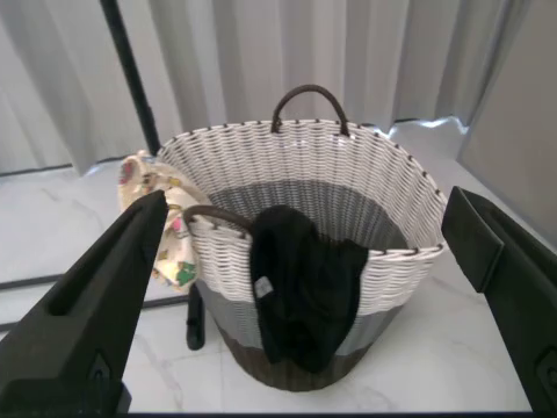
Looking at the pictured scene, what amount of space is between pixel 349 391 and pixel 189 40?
1163mm

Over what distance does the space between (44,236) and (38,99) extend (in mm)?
517

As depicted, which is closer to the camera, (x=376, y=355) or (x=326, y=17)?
(x=376, y=355)

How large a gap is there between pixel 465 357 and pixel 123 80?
4.464ft

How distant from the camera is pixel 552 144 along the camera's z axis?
102.7 centimetres

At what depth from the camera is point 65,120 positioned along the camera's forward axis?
4.482 feet

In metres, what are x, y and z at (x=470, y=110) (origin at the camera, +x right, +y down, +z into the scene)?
(0.797, -0.407, 1.556)

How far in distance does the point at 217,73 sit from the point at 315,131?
0.730 m

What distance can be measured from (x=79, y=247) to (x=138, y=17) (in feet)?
2.495

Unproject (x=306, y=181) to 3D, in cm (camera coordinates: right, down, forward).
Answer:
(6.0, -5.8, 80.2)

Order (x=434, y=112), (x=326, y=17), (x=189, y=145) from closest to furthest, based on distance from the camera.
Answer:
(x=189, y=145) → (x=326, y=17) → (x=434, y=112)

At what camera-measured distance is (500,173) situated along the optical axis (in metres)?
1.219

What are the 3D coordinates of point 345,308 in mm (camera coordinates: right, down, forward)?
(83, 123, 467)

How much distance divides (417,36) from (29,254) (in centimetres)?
148.6

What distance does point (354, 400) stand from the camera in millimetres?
770

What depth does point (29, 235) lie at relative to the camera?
1.187 meters

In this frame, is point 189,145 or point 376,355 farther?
point 376,355

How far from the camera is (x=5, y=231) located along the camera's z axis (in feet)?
3.950

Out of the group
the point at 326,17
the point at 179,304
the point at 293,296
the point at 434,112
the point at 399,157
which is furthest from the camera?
the point at 434,112

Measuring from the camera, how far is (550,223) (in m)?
1.065

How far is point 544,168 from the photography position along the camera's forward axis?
106.0 cm

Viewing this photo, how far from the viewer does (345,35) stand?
50.46 inches

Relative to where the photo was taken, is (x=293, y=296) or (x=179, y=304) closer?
(x=293, y=296)
